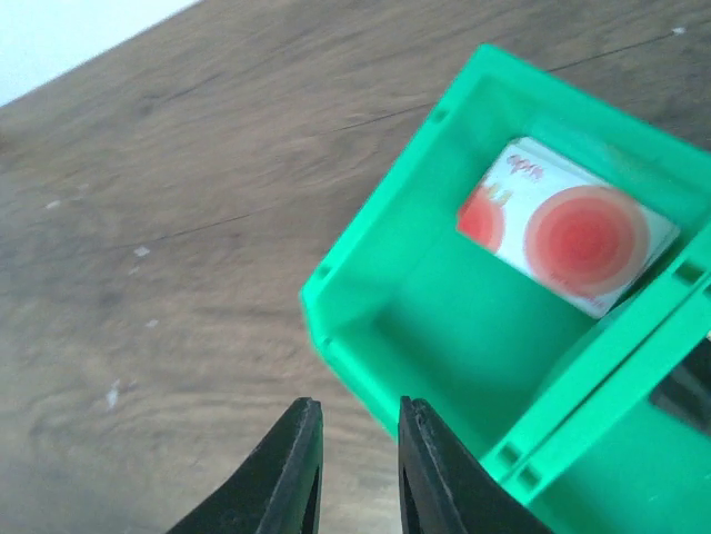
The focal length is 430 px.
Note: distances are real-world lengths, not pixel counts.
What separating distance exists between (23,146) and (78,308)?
26.3 cm

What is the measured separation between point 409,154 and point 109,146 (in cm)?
39.6

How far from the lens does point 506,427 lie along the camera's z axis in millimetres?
234

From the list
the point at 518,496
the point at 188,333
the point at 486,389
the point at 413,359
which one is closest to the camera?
the point at 518,496

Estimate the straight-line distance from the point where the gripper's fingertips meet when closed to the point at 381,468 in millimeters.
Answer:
196

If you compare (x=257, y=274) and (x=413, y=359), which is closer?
(x=413, y=359)

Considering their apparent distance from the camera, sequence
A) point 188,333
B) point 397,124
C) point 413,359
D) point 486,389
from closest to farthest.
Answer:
1. point 486,389
2. point 413,359
3. point 397,124
4. point 188,333

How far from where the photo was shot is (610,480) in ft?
0.68

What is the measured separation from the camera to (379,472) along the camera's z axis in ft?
0.88

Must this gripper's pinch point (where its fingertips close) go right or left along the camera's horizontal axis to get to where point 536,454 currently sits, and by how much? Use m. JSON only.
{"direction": "right", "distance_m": 0.064}

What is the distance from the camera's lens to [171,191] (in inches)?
15.65

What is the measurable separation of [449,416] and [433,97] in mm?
197

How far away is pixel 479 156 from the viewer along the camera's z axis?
0.23 metres

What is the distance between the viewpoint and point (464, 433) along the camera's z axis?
235mm

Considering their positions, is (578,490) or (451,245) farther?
(451,245)

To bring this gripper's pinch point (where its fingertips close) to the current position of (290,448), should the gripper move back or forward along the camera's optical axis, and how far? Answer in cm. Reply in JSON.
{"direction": "back", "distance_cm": 2.7}

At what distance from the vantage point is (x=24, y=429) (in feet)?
1.56

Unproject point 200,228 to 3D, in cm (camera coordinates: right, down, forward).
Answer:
(-13.2, -3.3, 37.3)

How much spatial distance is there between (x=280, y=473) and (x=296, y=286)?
257mm

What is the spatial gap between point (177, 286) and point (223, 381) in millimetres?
97

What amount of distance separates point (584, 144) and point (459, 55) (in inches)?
5.00

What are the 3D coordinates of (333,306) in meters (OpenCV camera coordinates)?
(-0.010, 0.021, 0.228)

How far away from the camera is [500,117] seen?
0.21m

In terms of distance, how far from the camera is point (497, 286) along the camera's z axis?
245 mm

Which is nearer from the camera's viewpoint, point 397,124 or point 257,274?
point 397,124

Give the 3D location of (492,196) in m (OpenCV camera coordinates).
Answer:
(0.075, -0.038, 0.232)

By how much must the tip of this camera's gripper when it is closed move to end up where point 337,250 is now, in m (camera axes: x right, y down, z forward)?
(-0.009, -0.042, 0.110)
